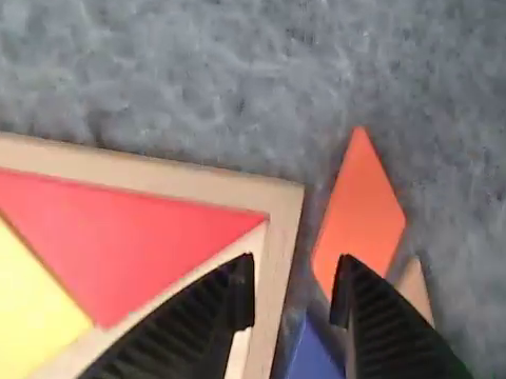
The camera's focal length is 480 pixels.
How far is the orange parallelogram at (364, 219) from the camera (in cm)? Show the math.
Real size ≈ 2.8 cm
Edge pixels: (327, 207), (403, 232)
Apparent size = √((403 − 327)² + (232 − 207)²) = 80 px
Distance from the camera = focal length × real size ÷ apparent size = 480 × 2.8 ÷ 80 = 16.8 cm
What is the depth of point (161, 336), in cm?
9.5
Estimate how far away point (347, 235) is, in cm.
16.4
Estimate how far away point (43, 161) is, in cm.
15.2
